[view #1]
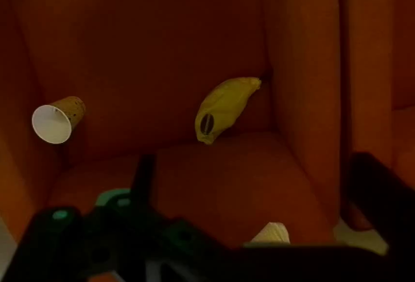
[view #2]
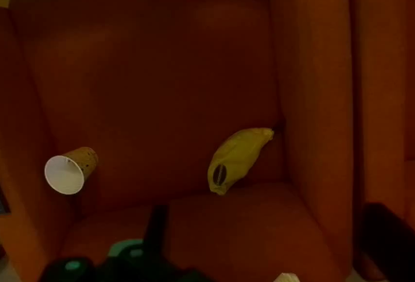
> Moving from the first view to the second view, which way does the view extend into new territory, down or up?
up
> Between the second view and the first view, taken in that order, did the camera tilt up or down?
down
